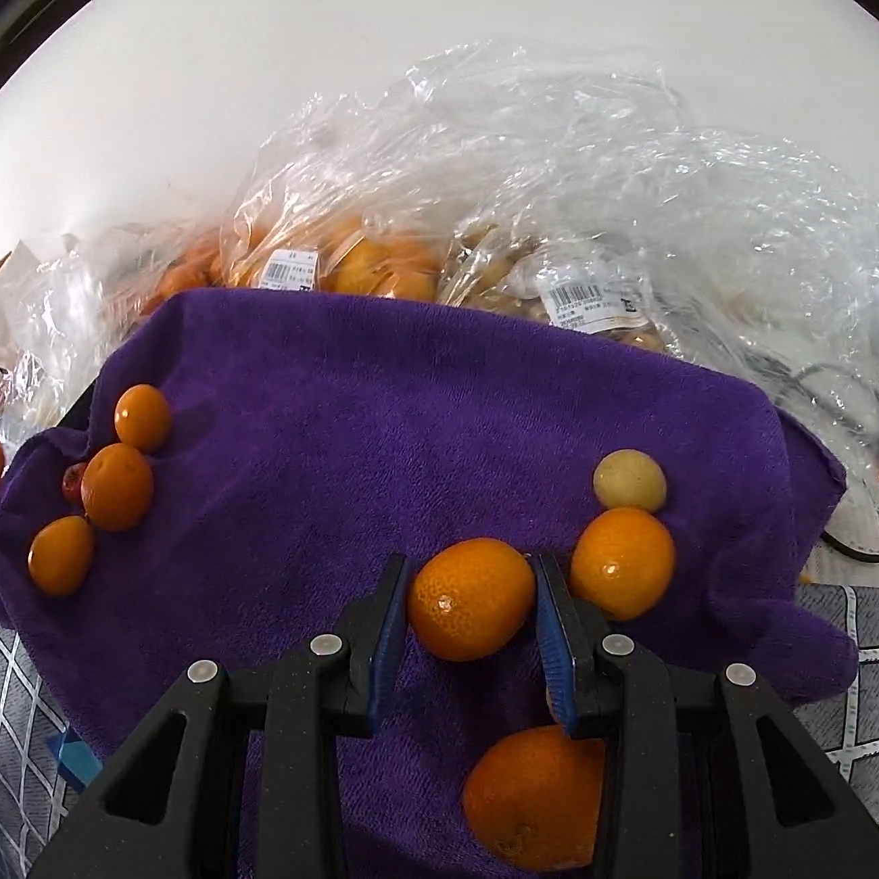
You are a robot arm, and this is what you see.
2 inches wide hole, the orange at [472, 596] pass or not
Yep
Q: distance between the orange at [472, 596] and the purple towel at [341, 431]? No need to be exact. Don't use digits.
Four inches
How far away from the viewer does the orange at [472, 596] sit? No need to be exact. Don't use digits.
Four inches
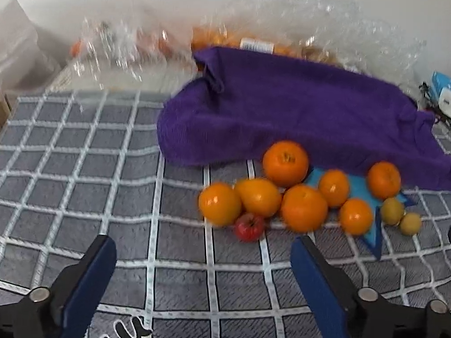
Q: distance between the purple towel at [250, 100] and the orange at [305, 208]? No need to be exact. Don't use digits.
Seven inches
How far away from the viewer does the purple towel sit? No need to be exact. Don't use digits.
Thirteen inches
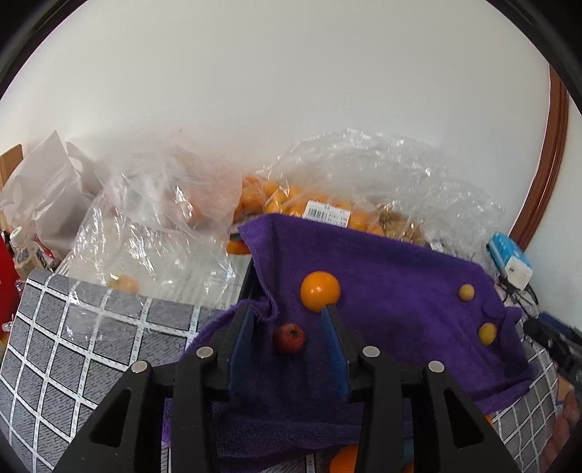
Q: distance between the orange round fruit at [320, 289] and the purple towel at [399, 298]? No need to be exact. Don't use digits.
Four inches
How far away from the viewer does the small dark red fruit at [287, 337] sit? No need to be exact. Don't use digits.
Six inches
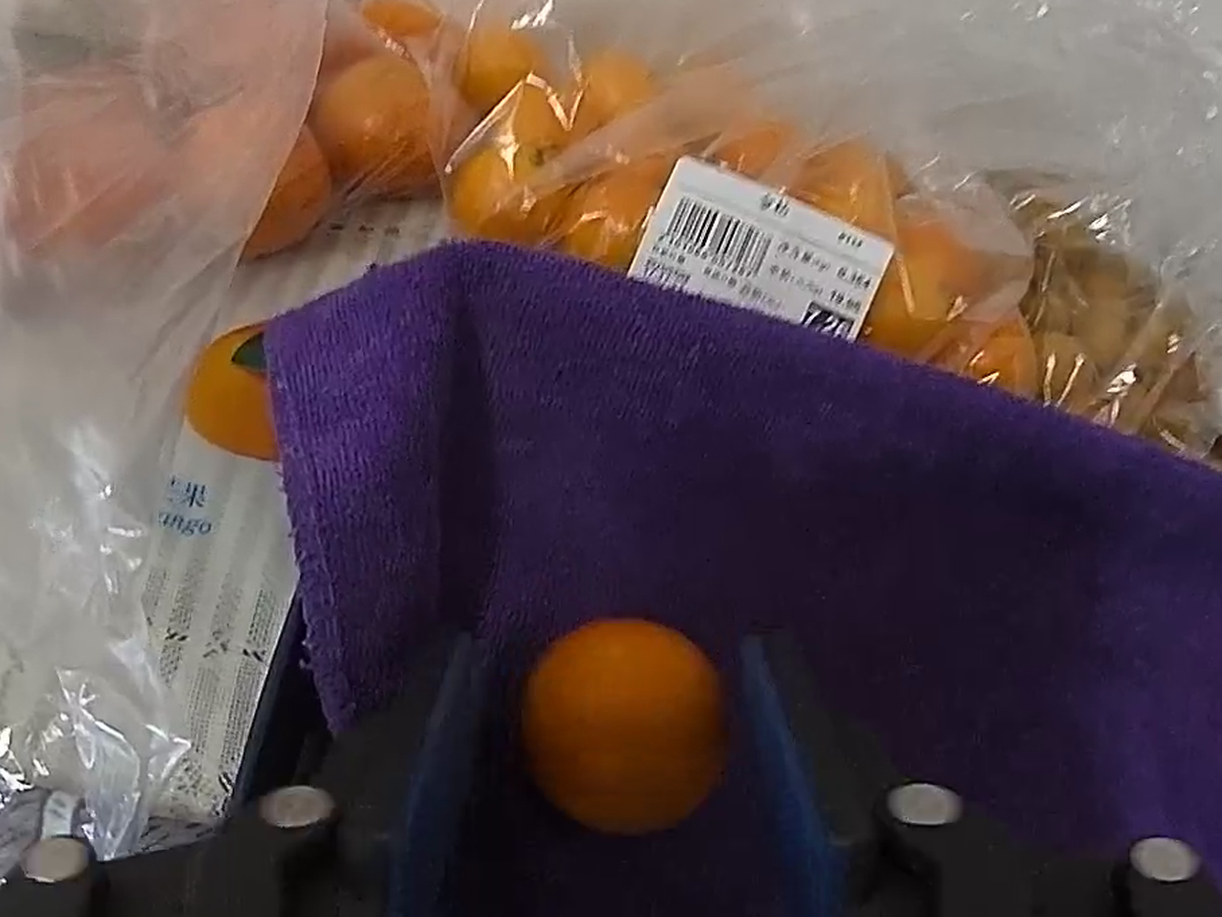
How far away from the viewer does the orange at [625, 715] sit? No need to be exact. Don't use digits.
Five inches
